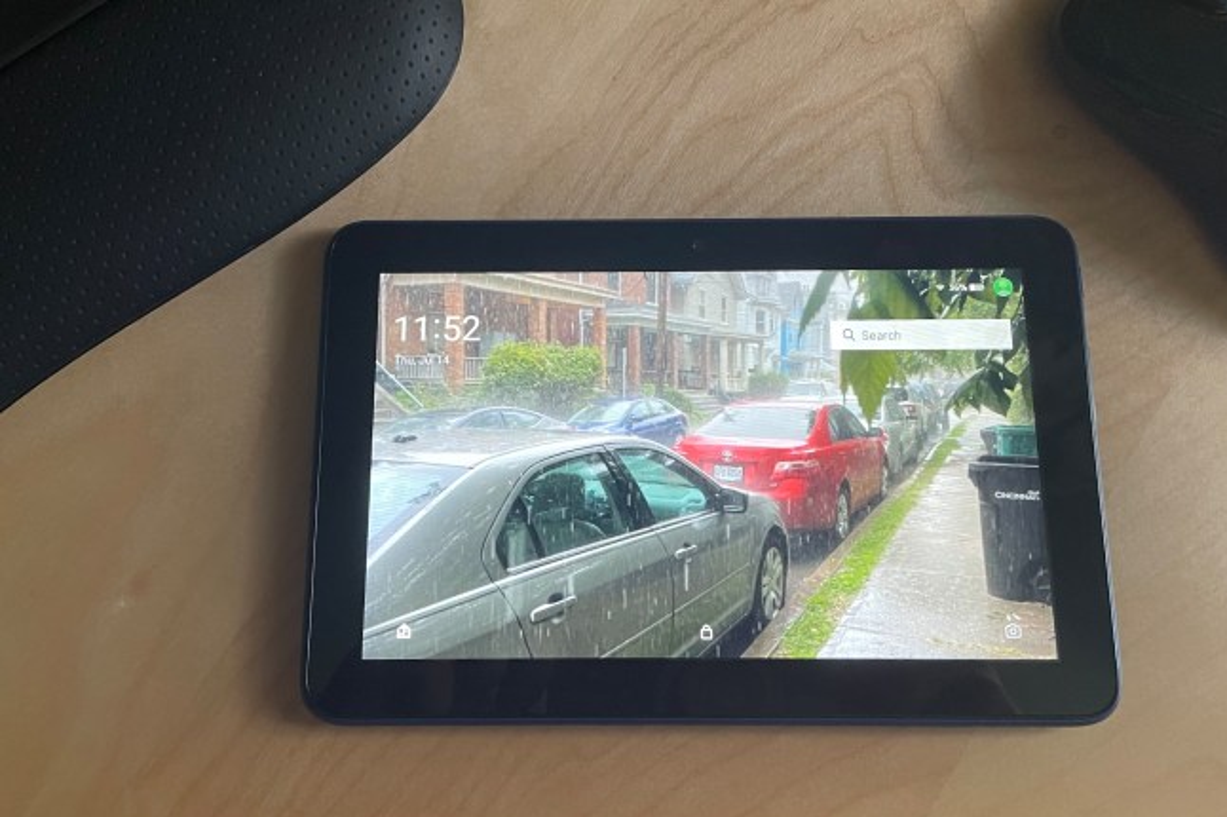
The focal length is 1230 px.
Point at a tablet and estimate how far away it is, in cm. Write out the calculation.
Pixel: (707, 474)
Opposite edges: (320, 468), (1094, 479)
Apparent size = √((1094 − 320)² + (479 − 468)²) = 774 px
True size ≈ 19.8 cm
Depth = focal length × true size / apparent size = 1230 × 19.8 / 774 = 31.5 cm
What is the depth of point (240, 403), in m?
0.33
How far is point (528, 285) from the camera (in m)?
0.33
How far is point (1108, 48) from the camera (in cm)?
33.2
